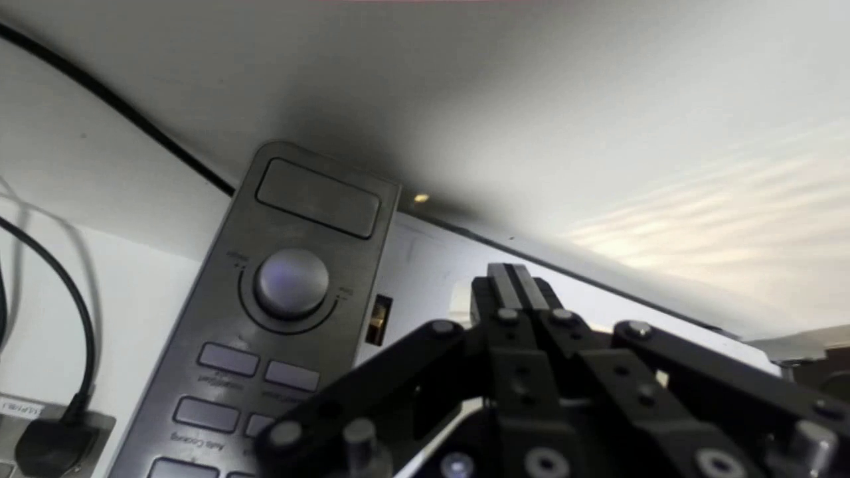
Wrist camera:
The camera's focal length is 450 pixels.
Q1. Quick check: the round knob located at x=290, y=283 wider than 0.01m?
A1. Yes

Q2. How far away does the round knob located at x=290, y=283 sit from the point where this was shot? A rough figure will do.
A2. About 20cm

